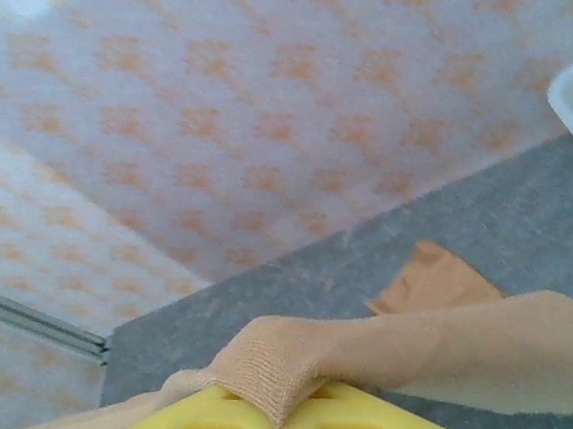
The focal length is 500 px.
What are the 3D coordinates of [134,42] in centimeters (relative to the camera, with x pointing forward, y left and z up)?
(51.8, 16.1, 18.2)

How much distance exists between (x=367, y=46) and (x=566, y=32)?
0.214m

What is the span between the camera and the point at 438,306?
0.599 m

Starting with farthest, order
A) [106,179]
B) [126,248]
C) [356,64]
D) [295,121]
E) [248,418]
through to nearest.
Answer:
1. [126,248]
2. [106,179]
3. [295,121]
4. [356,64]
5. [248,418]

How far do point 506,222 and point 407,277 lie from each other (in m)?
0.139

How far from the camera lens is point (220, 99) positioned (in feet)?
1.902

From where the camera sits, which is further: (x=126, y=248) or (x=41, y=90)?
(x=126, y=248)

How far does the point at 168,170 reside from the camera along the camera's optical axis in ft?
2.185

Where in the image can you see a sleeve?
[506,349]

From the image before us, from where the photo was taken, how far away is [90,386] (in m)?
1.005

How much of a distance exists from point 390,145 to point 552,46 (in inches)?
8.30

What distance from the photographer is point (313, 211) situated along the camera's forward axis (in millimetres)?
742

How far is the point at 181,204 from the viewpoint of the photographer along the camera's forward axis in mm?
720

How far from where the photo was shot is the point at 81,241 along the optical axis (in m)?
0.779

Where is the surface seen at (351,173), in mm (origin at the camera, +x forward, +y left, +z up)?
(683, -89, 57)

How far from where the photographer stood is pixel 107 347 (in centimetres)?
103.2

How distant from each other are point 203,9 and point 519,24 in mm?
330

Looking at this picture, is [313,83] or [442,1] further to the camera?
[313,83]
